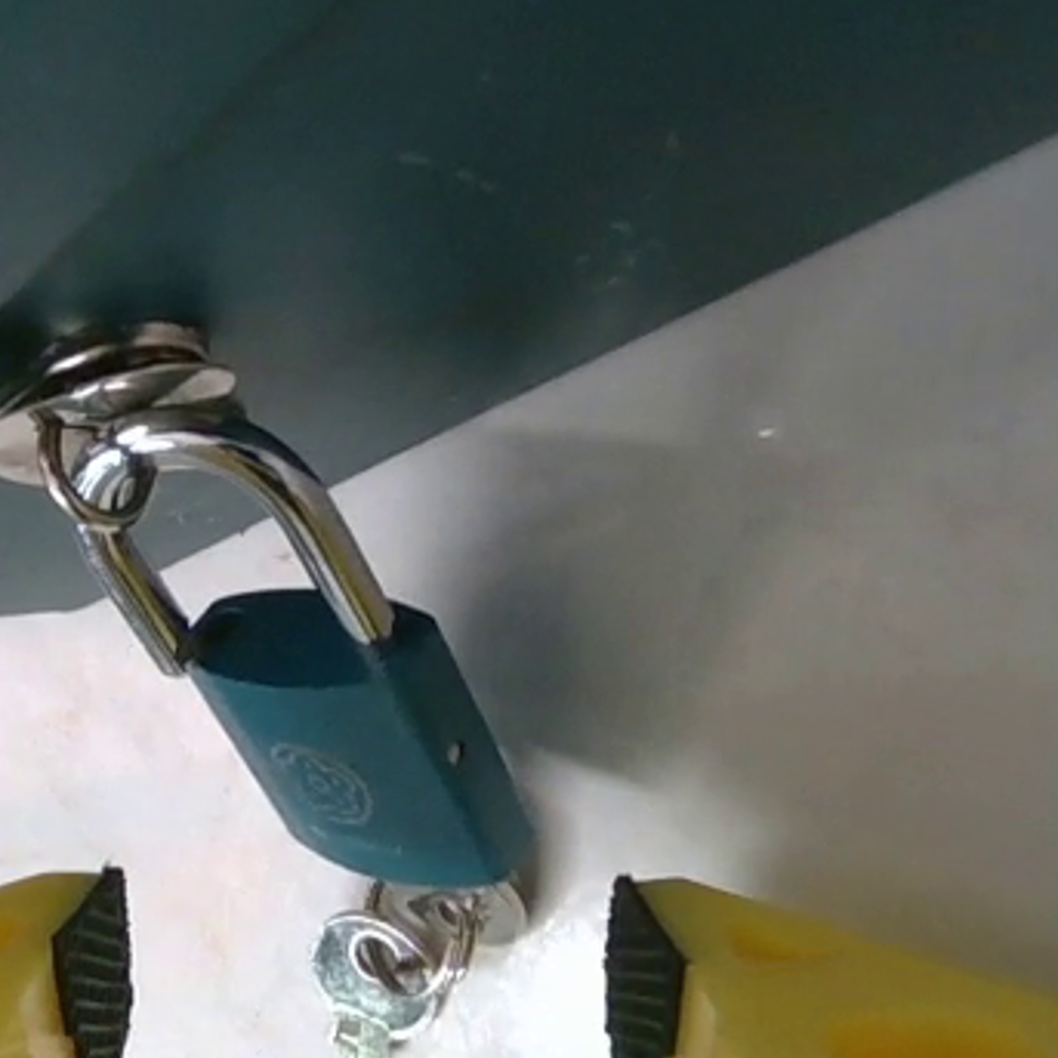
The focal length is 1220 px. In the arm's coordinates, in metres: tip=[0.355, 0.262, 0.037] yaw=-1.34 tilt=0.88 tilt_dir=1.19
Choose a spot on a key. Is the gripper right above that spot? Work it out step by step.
Key: pixel (380, 979)
Spot straight below the gripper: (471, 896)
Offset right in the picture ~ -0.018 m
Offset up in the picture ~ -0.014 m
Picture right, in the arm's axes = (cos(yaw), sin(yaw)) = (cos(-1.34), sin(-1.34)) = (0.229, -0.973)
Picture up, in the arm's axes = (-sin(yaw), cos(yaw)) = (0.973, 0.229)
Move = offset right * picture right + offset up * picture up = -0.018 * (0.229, -0.973) + (-0.014) * (0.973, 0.229) = (-0.018, 0.014) m
New position = tip + move = (0.355, 0.262) + (-0.018, 0.014) = (0.337, 0.276) m
Distance to move = sqrt((-0.018)**2 + 0.014**2) = 0.023 m
Lined up (within 0.02 m)? 0.023 >= 0.02, so no
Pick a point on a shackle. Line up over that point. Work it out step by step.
Shackle: pixel (195, 439)
Spot straight below the gripper: (471, 896)
Offset right in the picture ~ -0.002 m
Offset up in the picture ~ 0.039 m
Picture right, in the arm's axes = (cos(yaw), sin(yaw)) = (cos(-1.34), sin(-1.34)) = (0.229, -0.973)
Picture up, in the arm's axes = (-sin(yaw), cos(yaw)) = (0.973, 0.229)
Move = offset right * picture right + offset up * picture up = -0.002 * (0.229, -0.973) + 0.039 * (0.973, 0.229) = (0.037, 0.011) m
New position = tip + move = (0.355, 0.262) + (0.037, 0.011) = (0.392, 0.273) m
Distance to move = sqrt(0.037**2 + 0.011**2) = 0.039 m
Already lined up (within 0.02 m)? 0.039 >= 0.02, so no
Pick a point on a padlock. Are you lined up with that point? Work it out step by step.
Padlock: pixel (340, 698)
Spot straight below the gripper: (471, 896)
Offset right in the picture ~ -0.003 m
Offset up in the picture ~ 0.018 m
Picture right, in the arm's axes = (cos(yaw), sin(yaw)) = (cos(-1.34), sin(-1.34)) = (0.229, -0.973)
Picture up, in the arm's axes = (-sin(yaw), cos(yaw)) = (0.973, 0.229)
Move = offset right * picture right + offset up * picture up = -0.003 * (0.229, -0.973) + 0.018 * (0.973, 0.229) = (0.017, 0.007) m
New position = tip + move = (0.355, 0.262) + (0.017, 0.007) = (0.372, 0.269) m
Distance to move = sqrt(0.017**2 + 0.007**2) = 0.018 m
Lined up (within 0.02 m)? 0.018 < 0.02, so yes
